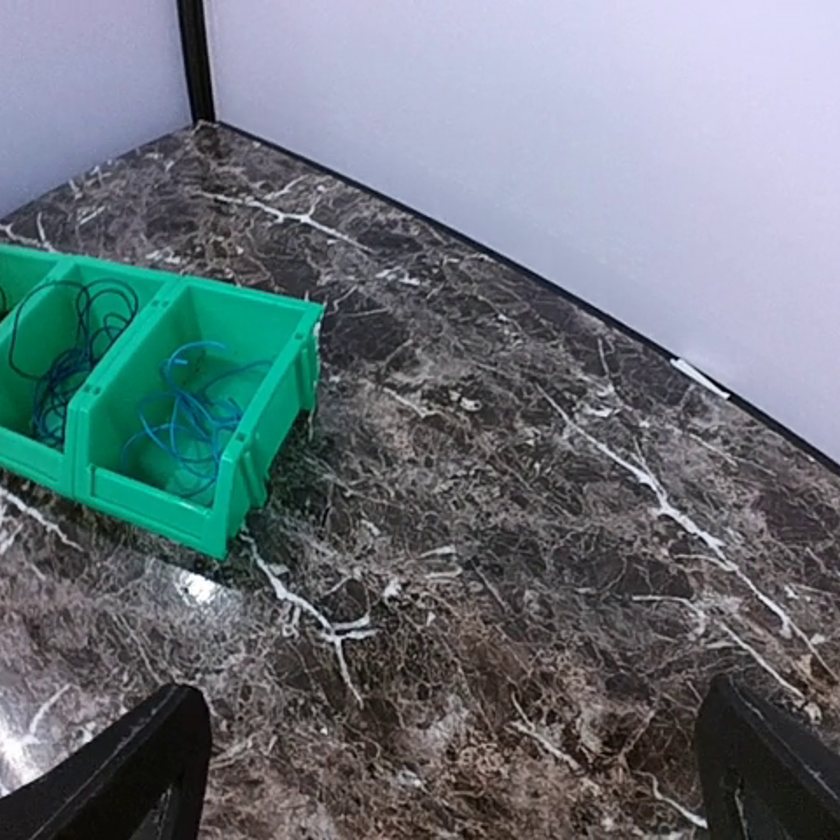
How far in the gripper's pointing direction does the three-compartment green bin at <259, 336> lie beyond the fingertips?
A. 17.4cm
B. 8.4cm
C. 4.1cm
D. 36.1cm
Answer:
D
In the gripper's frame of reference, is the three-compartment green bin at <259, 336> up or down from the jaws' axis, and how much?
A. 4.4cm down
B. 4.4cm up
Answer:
A
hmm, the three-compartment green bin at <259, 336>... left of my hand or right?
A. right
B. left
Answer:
B
